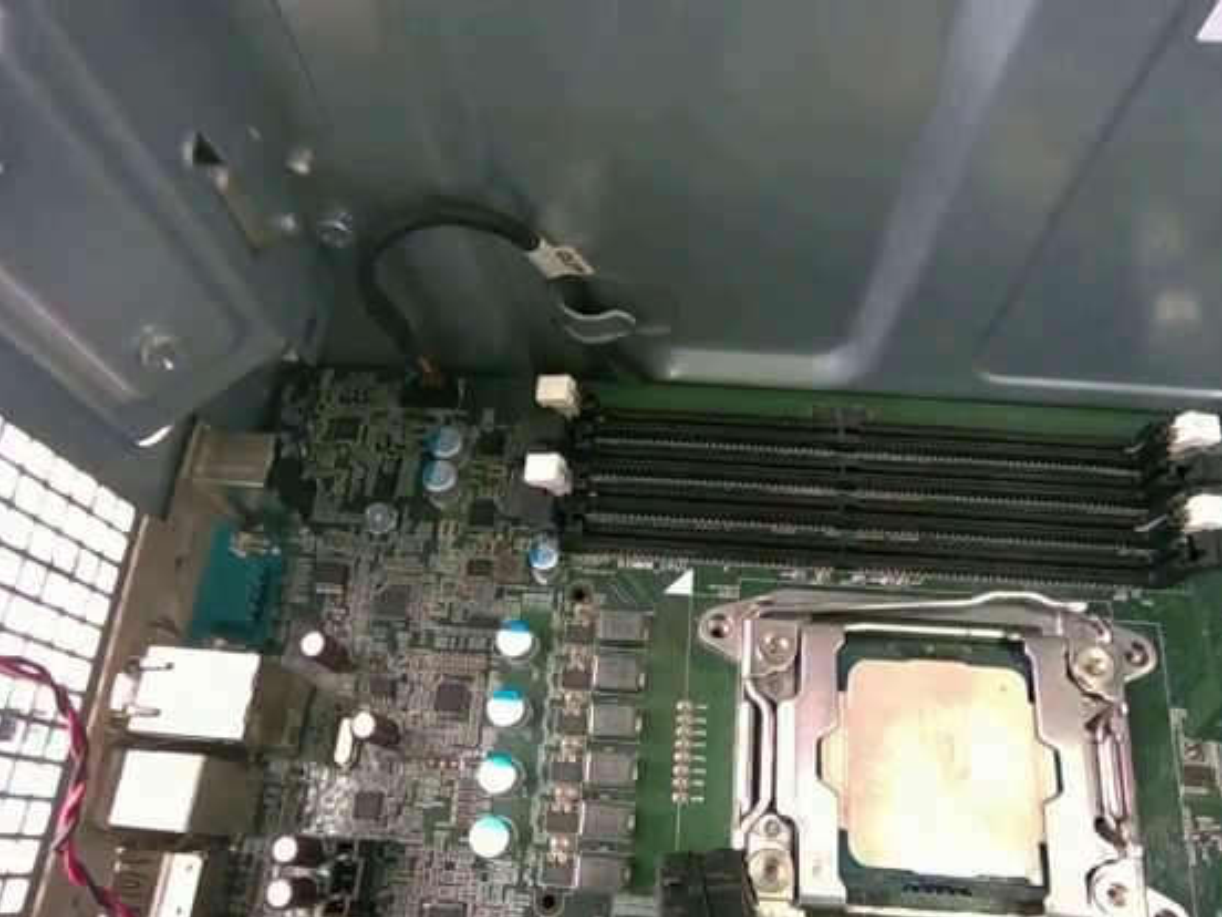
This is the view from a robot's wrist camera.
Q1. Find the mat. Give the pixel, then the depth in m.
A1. I can't find the mat in this picture.

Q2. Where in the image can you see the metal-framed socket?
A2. [941, 639]

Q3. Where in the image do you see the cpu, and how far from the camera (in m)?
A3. [935, 765], 0.181 metres

